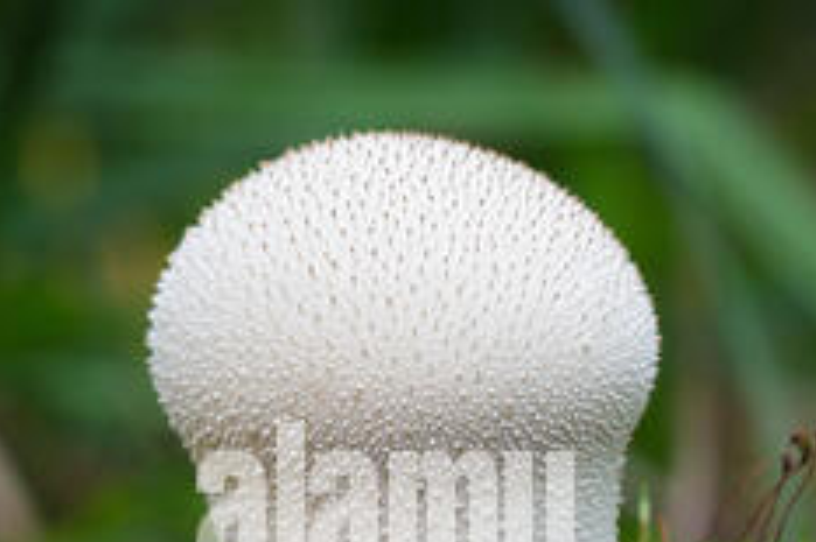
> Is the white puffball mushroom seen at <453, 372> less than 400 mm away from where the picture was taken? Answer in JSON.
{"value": true}
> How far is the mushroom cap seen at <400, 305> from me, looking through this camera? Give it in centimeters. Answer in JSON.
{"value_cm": 18.8}
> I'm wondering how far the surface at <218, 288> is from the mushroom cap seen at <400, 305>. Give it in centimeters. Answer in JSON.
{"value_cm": 1.6}
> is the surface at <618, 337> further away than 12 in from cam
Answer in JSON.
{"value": false}
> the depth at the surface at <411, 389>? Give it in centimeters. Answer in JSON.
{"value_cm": 18.8}
